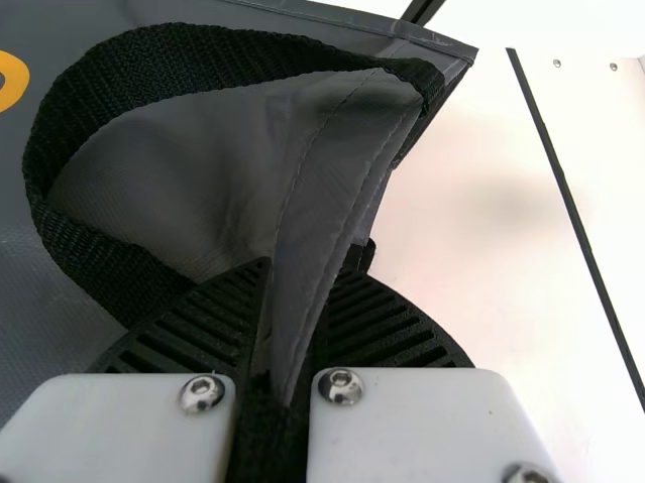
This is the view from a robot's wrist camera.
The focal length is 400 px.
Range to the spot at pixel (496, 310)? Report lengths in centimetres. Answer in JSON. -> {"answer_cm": 40.5}
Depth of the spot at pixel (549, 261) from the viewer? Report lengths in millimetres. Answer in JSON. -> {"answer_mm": 450}
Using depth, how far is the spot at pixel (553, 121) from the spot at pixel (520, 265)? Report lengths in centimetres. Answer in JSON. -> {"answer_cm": 22.9}
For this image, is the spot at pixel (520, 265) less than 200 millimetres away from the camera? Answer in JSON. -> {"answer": false}
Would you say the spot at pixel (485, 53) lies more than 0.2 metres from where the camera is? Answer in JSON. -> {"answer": true}
